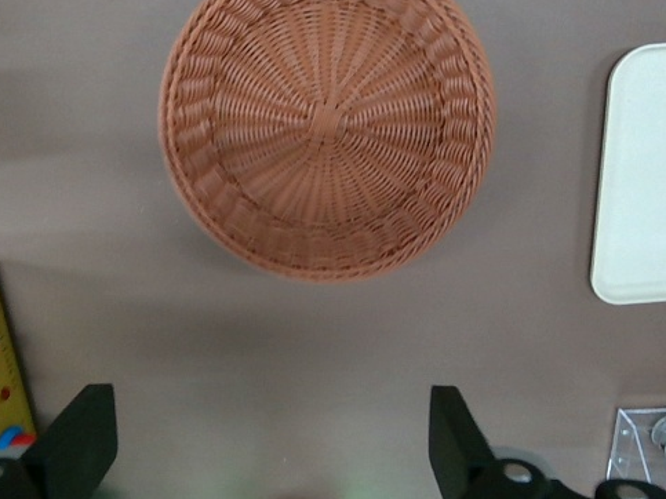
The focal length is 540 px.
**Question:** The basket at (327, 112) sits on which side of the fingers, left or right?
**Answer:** Right.

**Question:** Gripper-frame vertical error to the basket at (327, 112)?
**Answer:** Up: 9.7 cm.

